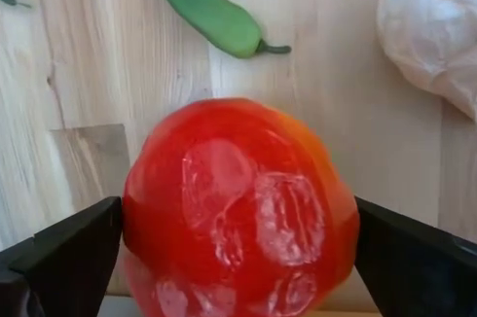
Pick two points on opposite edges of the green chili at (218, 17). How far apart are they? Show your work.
Physical span ≈ 1.6 cm
Opposite edges: (204, 36), (232, 2)
Span in pixels = sqrt((232 - 204)^2 + (36 - 2)^2) = 44 px
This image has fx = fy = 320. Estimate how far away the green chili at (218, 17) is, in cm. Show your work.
Depth = focal length * physical span / span in pixels = 320 * 1.6 / 44 = 11.6 cm
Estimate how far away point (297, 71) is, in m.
0.128
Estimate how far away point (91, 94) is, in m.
0.149
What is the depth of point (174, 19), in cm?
13.4
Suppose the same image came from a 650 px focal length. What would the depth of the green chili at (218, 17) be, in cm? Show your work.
Depth = focal length * physical span / span in pixels = 650 * 1.6 / 44 = 23.6 cm
